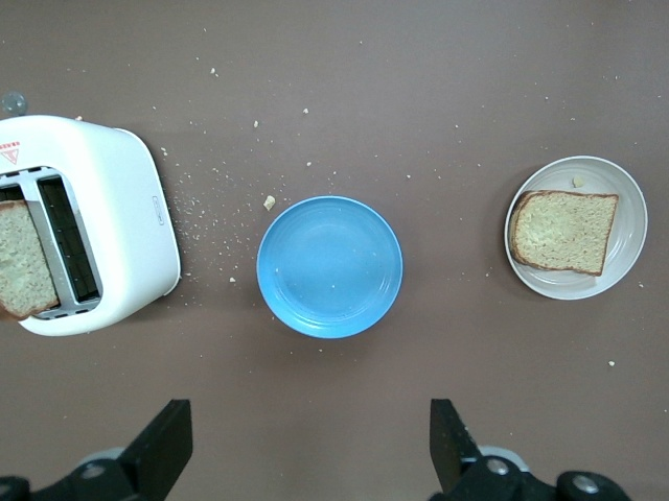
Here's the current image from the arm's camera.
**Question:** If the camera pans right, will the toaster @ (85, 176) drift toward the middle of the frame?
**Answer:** no

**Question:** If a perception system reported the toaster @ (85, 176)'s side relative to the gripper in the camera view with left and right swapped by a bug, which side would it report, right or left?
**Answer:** right

